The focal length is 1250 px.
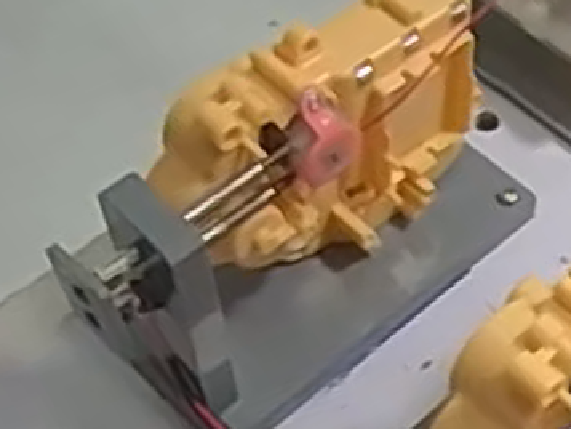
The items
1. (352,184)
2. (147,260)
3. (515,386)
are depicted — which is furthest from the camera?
(352,184)

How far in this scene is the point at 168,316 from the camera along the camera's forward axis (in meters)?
0.30

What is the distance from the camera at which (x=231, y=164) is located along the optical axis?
11.90 inches

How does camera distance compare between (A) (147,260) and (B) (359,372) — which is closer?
(A) (147,260)

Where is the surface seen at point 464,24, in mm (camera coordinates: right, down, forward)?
(47, -50, 328)

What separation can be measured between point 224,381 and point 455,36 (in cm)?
10.8

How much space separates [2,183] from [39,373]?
17.7cm

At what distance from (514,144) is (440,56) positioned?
0.248 ft

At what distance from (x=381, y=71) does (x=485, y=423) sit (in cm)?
10.1

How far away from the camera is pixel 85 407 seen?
1.137ft

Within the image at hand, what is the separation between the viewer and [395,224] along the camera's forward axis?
36.6cm

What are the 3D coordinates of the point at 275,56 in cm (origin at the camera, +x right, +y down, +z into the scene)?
(-0.2, -3.9, 30.9)

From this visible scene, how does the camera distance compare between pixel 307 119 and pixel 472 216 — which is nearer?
pixel 307 119

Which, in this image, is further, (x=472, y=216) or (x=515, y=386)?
(x=472, y=216)

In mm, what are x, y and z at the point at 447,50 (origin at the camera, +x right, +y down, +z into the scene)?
(42, -43, 327)

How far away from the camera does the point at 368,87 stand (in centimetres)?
31.8

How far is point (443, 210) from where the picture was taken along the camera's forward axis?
0.37m

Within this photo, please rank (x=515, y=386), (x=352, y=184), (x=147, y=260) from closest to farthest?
(x=515, y=386) → (x=147, y=260) → (x=352, y=184)

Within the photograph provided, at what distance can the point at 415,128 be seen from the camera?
0.35 m

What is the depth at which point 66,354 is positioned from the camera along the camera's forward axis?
1.167 feet

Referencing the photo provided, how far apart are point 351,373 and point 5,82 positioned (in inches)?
9.52

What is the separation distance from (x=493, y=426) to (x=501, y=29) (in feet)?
0.52

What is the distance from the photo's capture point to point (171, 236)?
0.29 meters
